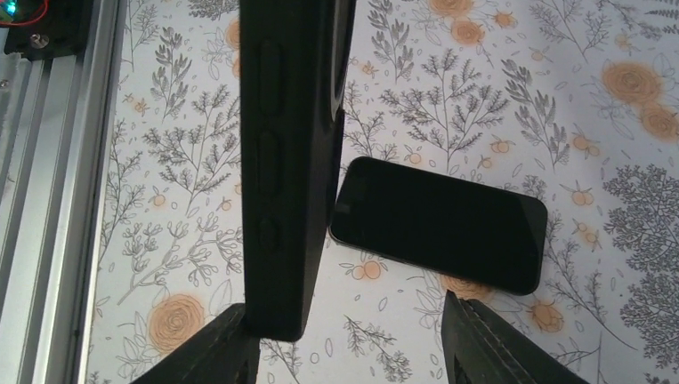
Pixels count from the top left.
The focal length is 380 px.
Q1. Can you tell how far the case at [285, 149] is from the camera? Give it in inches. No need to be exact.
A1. 3 in

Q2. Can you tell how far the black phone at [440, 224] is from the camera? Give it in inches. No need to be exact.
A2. 11 in

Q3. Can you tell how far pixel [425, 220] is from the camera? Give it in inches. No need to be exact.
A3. 11 in

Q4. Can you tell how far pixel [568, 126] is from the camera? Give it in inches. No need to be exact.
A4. 12 in

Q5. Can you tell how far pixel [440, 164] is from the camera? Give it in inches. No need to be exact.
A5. 12 in

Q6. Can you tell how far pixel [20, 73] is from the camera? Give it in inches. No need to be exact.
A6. 14 in

